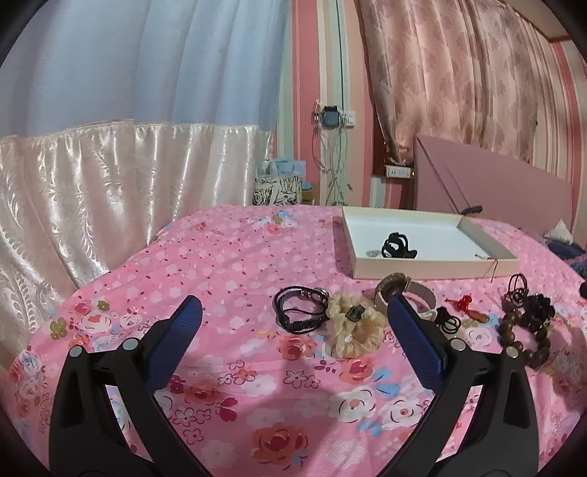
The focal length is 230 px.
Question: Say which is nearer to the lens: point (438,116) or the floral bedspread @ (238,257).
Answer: The floral bedspread @ (238,257)

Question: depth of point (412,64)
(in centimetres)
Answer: Roughly 83.6 centimetres

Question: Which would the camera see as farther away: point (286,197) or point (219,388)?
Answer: Point (286,197)

